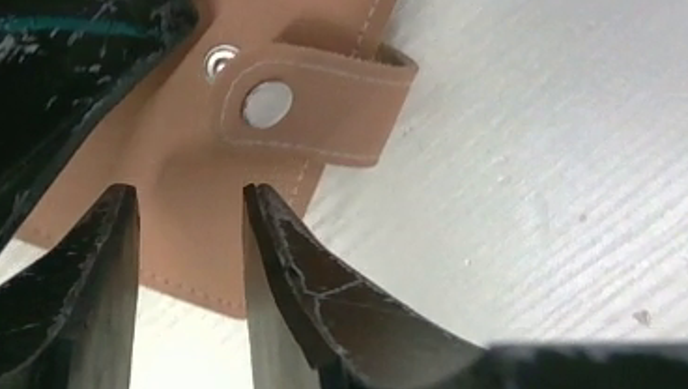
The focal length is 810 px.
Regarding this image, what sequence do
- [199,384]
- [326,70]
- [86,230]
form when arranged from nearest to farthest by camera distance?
[86,230], [326,70], [199,384]

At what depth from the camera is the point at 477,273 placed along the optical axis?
0.618 ft

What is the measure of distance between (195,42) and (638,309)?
0.366 feet

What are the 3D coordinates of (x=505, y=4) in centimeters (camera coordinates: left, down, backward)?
(-3.1, -3.8, -16.3)

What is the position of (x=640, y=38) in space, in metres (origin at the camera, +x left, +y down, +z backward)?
(-0.056, -0.031, -0.166)

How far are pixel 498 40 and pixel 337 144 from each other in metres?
0.039

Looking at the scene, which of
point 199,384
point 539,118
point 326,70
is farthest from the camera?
point 199,384

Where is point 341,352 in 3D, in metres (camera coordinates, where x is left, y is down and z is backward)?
(0.001, 0.014, -0.077)

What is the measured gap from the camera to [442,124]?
0.570 ft

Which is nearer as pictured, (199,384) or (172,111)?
(172,111)

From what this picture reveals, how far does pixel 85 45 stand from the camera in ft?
0.423

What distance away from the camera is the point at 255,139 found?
0.158 m

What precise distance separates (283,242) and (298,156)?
0.166 ft

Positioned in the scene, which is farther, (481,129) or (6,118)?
(481,129)

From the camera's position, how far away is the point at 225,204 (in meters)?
0.168

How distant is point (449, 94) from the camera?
0.562 ft

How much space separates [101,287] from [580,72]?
4.34 inches

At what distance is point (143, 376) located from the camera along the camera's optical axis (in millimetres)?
203

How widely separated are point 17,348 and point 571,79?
0.128 meters

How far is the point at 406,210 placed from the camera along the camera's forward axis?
182 mm

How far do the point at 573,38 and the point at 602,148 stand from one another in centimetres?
2.4

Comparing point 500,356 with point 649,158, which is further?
point 649,158

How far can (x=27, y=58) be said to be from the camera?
0.122 meters
